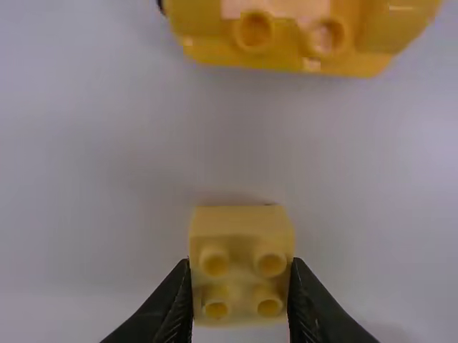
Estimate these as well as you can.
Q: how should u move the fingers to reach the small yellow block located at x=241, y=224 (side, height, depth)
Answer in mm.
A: right by 1; up by 21; back by 0
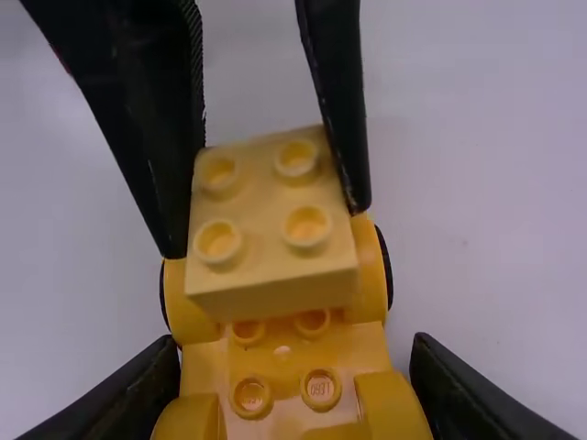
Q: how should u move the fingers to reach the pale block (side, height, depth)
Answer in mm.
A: left by 6; up by 43; forward by 1
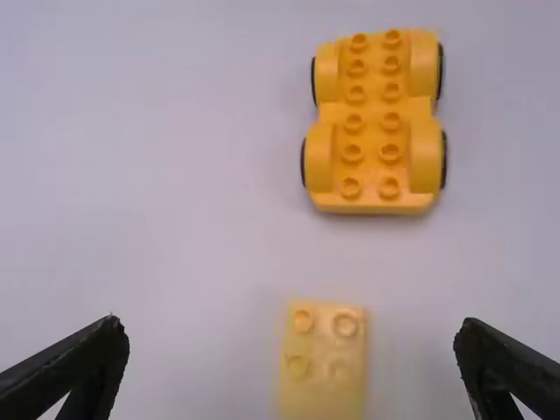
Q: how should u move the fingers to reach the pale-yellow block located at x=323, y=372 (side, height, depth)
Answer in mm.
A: right by 12; down by 33; forward by 15
